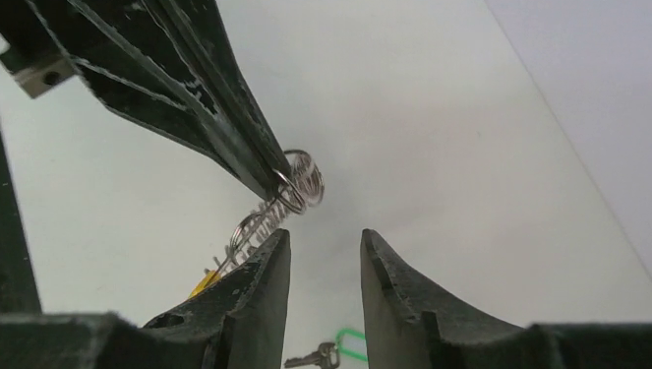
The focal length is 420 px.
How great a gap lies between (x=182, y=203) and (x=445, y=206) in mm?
299

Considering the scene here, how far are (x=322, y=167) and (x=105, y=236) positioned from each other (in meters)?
0.22

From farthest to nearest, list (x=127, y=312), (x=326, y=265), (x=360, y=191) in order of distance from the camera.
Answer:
(x=360, y=191)
(x=326, y=265)
(x=127, y=312)

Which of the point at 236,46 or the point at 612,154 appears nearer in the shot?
the point at 236,46

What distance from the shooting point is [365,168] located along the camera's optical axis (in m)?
0.48

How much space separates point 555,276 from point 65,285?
53.2cm

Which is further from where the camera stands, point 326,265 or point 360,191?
point 360,191

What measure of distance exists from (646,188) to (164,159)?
0.62 metres

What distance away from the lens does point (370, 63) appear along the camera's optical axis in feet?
1.82

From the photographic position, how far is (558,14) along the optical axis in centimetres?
62.3

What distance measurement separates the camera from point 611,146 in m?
0.60

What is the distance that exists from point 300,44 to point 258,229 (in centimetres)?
41.6

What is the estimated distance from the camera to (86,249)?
345 millimetres

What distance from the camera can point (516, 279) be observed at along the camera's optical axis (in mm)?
502

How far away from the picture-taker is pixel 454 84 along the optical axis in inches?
23.69

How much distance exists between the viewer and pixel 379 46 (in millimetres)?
573

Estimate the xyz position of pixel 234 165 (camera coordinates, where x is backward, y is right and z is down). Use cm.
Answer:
(-13.8, -3.0, -0.6)

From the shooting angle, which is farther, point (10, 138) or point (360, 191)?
point (360, 191)

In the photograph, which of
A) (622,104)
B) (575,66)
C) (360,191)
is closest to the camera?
(360,191)

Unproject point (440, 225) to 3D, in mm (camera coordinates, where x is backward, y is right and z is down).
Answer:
(-490, 133, 48)

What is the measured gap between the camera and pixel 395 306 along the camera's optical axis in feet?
0.27

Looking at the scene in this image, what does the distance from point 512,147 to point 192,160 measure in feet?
1.43

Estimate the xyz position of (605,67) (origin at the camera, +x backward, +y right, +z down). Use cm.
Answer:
(-58.5, 39.1, -16.4)
